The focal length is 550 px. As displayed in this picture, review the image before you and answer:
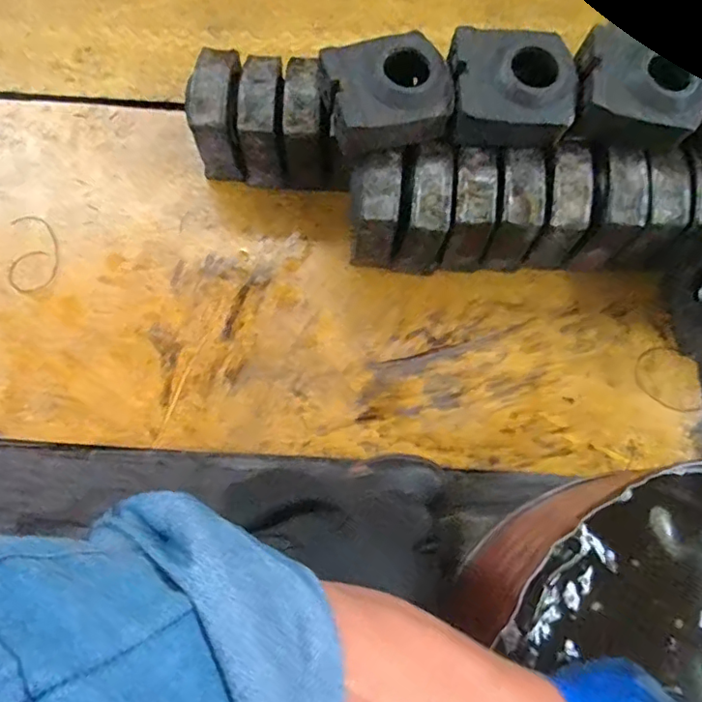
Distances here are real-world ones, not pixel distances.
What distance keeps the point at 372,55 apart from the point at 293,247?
35.1 centimetres

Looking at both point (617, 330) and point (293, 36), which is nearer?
point (617, 330)

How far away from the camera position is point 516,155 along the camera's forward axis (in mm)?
885

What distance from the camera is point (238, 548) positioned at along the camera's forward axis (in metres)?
0.22

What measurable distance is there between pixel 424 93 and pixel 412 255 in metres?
0.25

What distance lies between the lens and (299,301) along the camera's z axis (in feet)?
3.26

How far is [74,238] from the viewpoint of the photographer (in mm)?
1038

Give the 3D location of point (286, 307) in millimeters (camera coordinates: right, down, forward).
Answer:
(-115, -78, 988)

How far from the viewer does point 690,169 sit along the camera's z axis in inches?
34.69

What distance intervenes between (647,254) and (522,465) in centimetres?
42.4

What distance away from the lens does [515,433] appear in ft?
3.00

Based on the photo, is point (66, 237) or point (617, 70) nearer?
point (617, 70)

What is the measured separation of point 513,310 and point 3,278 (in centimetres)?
92.2

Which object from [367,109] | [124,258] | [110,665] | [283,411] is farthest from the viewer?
[124,258]

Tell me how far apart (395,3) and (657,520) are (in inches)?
46.76

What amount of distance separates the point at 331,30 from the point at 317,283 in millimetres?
595

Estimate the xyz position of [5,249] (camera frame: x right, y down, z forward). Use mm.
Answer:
(-640, -187, 1025)

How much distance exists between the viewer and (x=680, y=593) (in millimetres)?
529

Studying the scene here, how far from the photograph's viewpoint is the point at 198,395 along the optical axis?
3.049 feet

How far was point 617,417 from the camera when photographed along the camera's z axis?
93.1cm

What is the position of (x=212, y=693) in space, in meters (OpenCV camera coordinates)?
(-0.046, 0.115, 0.186)

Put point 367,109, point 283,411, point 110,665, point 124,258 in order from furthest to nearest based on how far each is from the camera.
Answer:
point 124,258
point 283,411
point 367,109
point 110,665

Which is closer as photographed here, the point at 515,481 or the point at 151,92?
the point at 515,481
